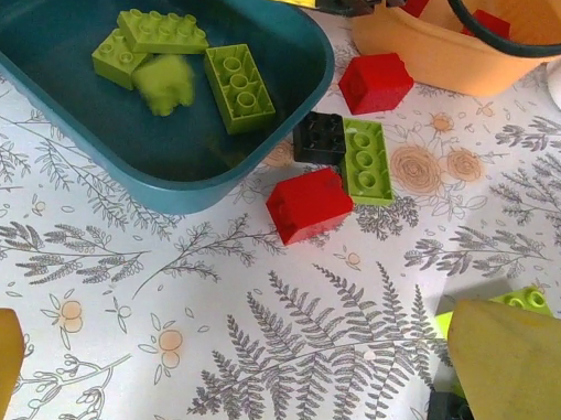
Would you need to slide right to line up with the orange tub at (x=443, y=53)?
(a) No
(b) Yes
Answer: b
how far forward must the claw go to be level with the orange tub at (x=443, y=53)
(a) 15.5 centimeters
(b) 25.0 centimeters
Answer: b
